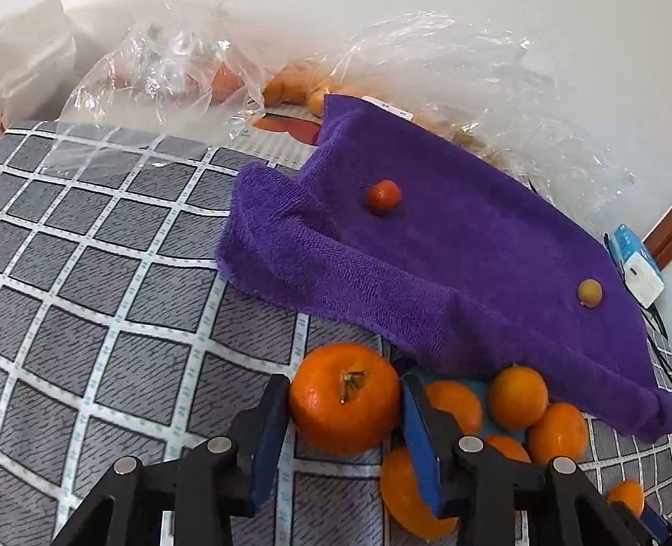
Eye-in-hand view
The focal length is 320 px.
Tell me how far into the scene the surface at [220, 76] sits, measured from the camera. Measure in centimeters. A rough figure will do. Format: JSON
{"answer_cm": 22}
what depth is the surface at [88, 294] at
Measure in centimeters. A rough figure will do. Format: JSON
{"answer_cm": 12}
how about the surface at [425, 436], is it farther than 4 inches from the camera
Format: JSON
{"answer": false}
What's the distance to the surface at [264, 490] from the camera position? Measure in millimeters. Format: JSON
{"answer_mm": 67}
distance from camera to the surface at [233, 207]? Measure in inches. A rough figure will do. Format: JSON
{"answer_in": 6}
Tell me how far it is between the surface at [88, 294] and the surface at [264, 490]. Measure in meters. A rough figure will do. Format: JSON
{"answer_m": 0.12}
